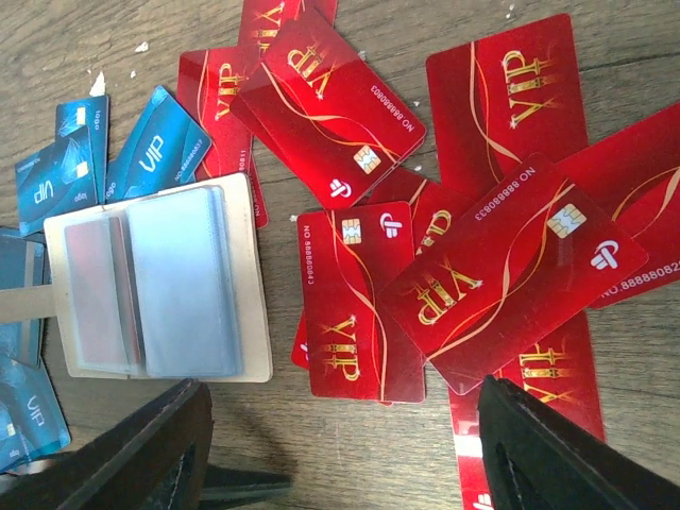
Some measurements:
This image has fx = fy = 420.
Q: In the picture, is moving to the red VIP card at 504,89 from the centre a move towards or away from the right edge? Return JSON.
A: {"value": "towards"}
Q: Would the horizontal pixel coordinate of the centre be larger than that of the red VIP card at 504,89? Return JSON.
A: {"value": "no"}
